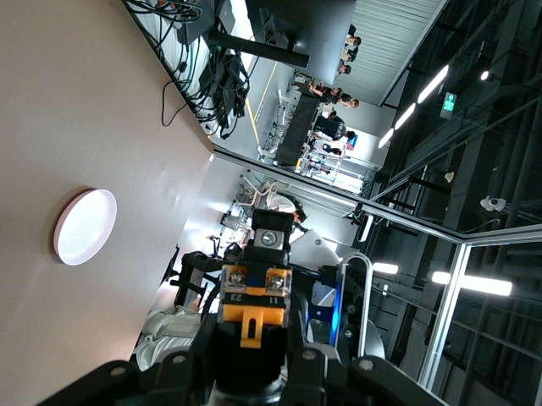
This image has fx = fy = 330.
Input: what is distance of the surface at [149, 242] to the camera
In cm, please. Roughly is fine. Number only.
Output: 114
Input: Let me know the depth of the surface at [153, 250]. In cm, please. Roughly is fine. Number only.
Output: 120
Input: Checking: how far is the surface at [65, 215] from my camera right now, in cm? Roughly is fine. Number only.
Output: 67
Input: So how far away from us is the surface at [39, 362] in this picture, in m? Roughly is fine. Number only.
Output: 0.76
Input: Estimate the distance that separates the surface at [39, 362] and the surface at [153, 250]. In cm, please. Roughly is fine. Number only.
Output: 49
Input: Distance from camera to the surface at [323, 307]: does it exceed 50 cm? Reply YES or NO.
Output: NO
